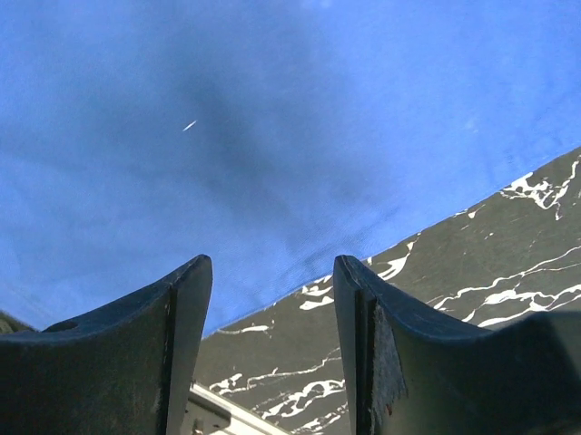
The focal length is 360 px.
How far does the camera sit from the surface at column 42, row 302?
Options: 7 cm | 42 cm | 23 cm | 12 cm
23 cm
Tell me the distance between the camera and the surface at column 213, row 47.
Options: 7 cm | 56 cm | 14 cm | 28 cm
14 cm
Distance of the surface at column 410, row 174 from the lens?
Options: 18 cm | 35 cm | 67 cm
18 cm
